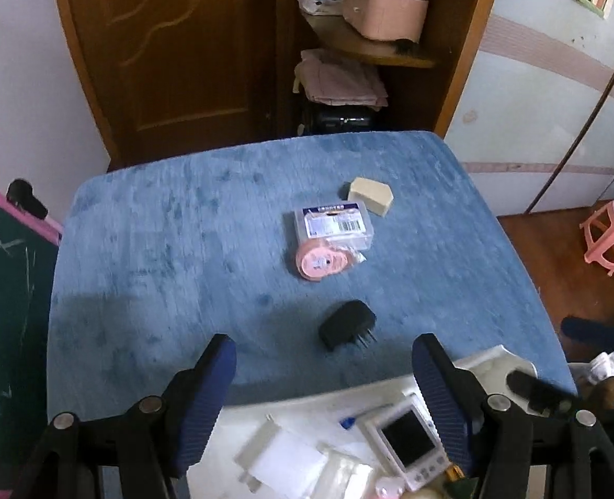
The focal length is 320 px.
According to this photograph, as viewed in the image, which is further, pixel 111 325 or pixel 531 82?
pixel 531 82

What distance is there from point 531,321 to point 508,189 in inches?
40.40

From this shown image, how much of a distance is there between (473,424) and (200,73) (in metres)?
1.394

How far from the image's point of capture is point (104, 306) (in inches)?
13.29

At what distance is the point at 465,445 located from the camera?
0.065 m

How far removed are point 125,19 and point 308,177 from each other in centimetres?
108.6

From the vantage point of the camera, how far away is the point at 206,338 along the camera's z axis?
0.327 m

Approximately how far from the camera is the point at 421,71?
77.3 cm

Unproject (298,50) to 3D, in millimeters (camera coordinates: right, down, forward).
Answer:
(-42, -792, 1113)

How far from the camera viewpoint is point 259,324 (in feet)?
1.114

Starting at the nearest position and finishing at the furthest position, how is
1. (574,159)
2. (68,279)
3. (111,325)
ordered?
(111,325) < (68,279) < (574,159)

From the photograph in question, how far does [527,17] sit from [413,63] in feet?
1.172

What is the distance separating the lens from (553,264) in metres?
1.193

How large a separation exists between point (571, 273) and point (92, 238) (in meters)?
1.781

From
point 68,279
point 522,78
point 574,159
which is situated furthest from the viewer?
point 574,159

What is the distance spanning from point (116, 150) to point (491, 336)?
5.280 feet

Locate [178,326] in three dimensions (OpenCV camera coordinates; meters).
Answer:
(-0.144, 0.085, 0.333)

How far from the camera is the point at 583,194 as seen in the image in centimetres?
129.2

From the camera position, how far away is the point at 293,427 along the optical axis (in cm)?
27.9

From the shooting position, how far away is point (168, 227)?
40.4 cm

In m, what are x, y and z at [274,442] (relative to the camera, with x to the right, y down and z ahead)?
(-0.031, 0.170, 0.247)

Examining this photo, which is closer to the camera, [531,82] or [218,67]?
[531,82]

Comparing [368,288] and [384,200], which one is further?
[384,200]
